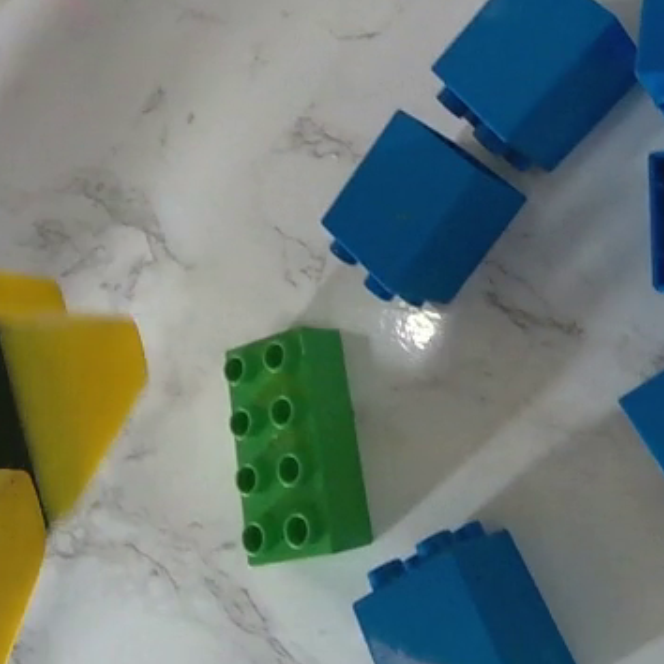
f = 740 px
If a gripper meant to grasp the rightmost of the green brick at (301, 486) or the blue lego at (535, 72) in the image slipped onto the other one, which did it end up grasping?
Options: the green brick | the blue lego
the green brick
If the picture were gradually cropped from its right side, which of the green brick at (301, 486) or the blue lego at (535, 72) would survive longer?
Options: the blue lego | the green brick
the green brick
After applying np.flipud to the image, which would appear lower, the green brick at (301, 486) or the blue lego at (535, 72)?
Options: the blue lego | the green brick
the blue lego
